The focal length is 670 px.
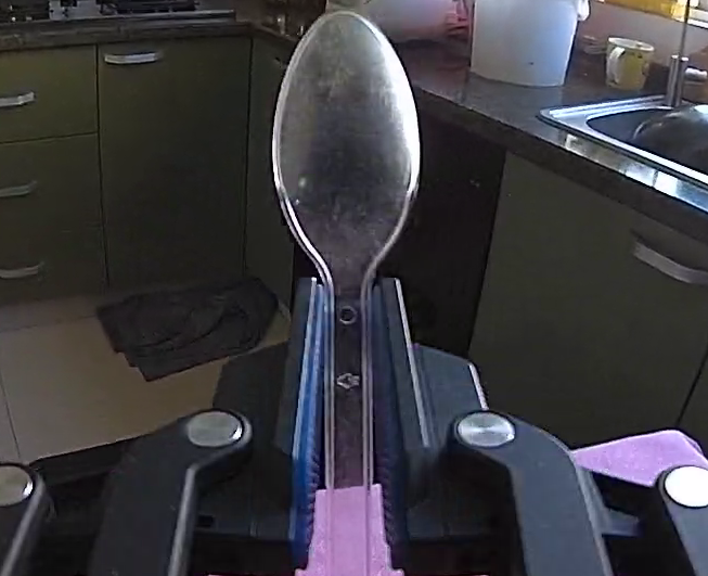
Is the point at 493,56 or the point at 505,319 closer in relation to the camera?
the point at 505,319

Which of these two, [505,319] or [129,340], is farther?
[129,340]

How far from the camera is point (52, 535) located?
0.073 meters

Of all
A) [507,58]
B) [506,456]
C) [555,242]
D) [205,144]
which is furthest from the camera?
[205,144]

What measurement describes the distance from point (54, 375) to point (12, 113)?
63.8 centimetres

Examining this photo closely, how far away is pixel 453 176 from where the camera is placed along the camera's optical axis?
1.057 m

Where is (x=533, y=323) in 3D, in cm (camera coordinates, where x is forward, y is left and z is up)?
(98.5, -26.9, -6.0)

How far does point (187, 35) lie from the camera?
146.7 cm

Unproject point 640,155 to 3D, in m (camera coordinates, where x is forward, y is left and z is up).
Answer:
(0.824, -0.385, 0.163)

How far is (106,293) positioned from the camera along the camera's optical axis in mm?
1728

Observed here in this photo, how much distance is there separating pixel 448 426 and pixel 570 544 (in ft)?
0.083

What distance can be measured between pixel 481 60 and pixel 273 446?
3.899ft

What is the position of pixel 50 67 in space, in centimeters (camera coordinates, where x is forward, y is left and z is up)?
(133.2, 69.0, 46.9)

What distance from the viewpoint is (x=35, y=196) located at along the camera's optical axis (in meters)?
1.473

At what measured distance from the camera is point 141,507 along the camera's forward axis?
0.071 m

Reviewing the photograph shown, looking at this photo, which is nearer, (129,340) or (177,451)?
(177,451)

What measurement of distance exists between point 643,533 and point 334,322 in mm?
62

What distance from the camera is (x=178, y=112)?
61.43 inches

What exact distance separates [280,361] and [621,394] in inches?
34.10

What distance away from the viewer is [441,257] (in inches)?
44.89

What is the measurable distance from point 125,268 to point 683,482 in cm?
176.8

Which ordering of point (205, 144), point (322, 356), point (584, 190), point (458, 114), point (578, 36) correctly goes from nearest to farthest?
point (322, 356), point (584, 190), point (458, 114), point (578, 36), point (205, 144)

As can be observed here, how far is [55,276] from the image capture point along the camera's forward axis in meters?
1.619
